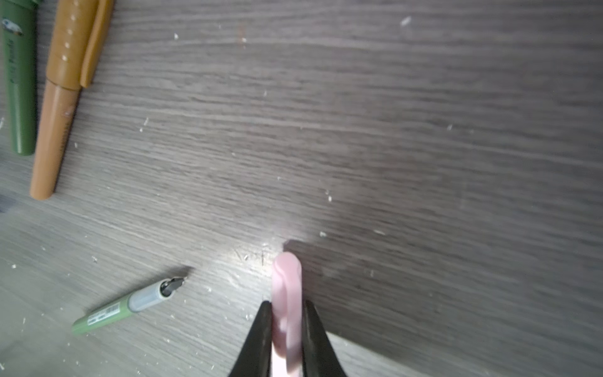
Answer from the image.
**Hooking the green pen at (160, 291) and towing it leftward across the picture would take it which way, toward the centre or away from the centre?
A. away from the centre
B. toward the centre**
A

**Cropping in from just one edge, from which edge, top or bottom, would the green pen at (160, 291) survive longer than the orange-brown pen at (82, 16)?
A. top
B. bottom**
A

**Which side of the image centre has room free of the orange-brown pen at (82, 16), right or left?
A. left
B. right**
B

